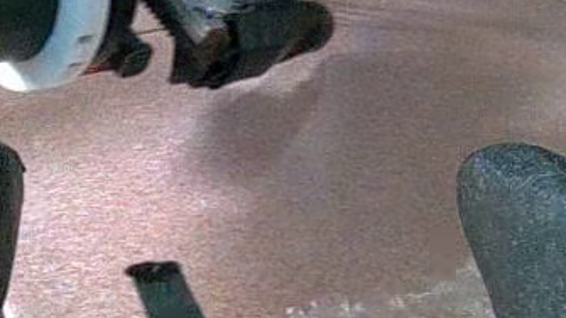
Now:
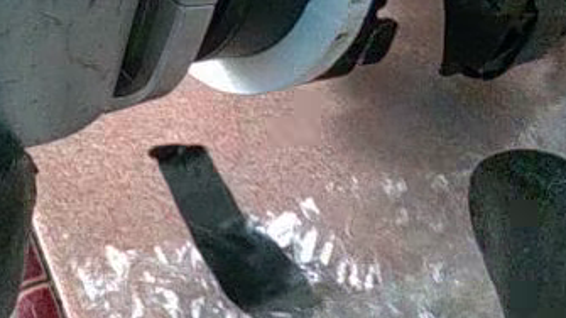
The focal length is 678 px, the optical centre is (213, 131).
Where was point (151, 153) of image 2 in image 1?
[128, 270]
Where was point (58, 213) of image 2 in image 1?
out of view
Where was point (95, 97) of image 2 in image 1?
moved
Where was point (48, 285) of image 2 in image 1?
out of view
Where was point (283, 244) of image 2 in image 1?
out of view
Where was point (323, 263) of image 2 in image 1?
out of view
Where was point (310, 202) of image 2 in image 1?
out of view
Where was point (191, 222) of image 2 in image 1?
out of view
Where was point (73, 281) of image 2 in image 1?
out of view
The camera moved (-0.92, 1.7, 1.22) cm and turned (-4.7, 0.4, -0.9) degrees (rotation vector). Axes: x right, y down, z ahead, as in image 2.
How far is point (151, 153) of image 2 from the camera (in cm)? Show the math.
In image 1: (128, 270)
Lens distortion: small
Corrected for the turn = (128, 270) rotated by (4.7, -0.4, 0.9) degrees = (123, 212)
Disparity in y = 212 - 153 = 59 px
Pixels from centre = 212 - 131 = 81 px
Depth = (focal length · move down - pixels from centre · move ahead) / disparity = (678 · 1.7 - 81 · 1.22) / 59 = (1152.6 - 98.82) / 59 = 1053.78 / 59 = 17.9 cm
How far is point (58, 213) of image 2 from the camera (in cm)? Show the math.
In image 1: out of view, so can't triangulate
Depth by eye ≈ 16.3 cm
